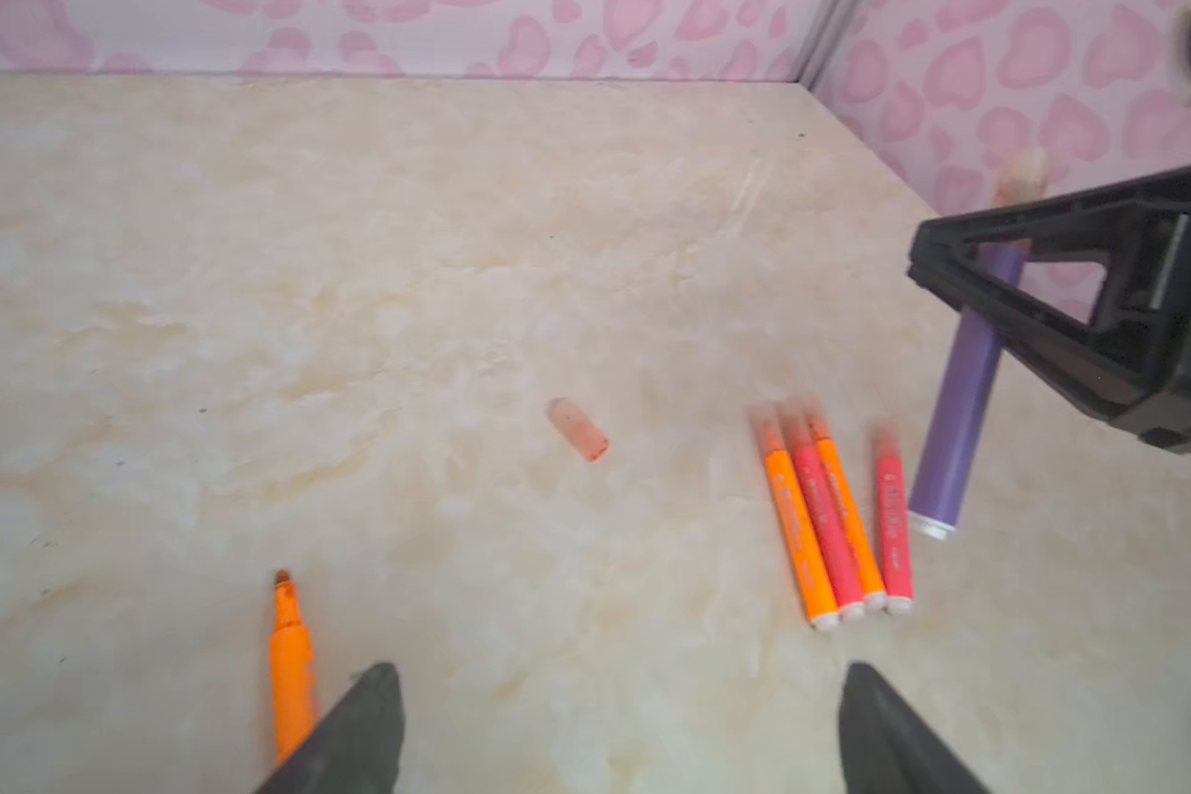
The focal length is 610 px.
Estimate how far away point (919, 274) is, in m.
0.23
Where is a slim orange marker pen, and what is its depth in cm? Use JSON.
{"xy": [806, 402], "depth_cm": 43.3}
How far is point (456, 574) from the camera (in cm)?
29.3
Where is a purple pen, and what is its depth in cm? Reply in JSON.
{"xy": [946, 459], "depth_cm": 21.1}
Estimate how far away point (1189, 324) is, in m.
0.16
